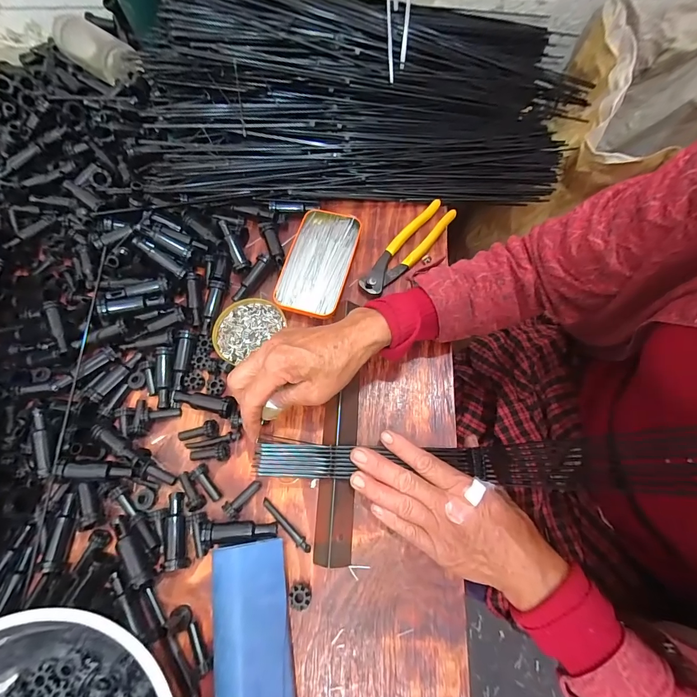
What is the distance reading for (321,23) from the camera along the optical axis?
19.60 inches

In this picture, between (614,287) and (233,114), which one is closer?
(614,287)

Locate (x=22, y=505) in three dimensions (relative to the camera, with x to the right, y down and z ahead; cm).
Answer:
(-30.4, 14.7, 33.6)

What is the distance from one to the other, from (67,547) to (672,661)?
52.7 centimetres

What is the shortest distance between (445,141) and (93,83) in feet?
1.786

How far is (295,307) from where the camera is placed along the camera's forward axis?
417 mm

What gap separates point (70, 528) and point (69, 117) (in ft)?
1.759

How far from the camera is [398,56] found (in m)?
0.506

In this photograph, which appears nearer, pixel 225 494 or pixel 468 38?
pixel 225 494

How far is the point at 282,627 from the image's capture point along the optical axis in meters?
0.300

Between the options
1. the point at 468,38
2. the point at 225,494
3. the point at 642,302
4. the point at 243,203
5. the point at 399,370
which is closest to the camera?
the point at 642,302

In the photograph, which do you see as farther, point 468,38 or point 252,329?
point 468,38

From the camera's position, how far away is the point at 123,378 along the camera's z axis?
1.294ft

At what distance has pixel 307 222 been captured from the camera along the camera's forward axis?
18.21 inches

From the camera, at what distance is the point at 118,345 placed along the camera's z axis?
413 millimetres

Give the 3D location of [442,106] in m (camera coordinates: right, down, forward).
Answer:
(0.131, -0.339, 0.507)

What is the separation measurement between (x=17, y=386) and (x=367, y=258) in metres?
0.417

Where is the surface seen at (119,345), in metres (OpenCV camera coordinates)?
(-0.262, -0.004, 0.413)

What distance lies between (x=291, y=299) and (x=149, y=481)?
0.239 m

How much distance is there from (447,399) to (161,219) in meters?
0.410

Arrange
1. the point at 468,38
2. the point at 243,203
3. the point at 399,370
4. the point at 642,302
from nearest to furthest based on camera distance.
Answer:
1. the point at 642,302
2. the point at 399,370
3. the point at 243,203
4. the point at 468,38

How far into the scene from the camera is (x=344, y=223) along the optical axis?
469 millimetres

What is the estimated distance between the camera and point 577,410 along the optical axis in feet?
1.584
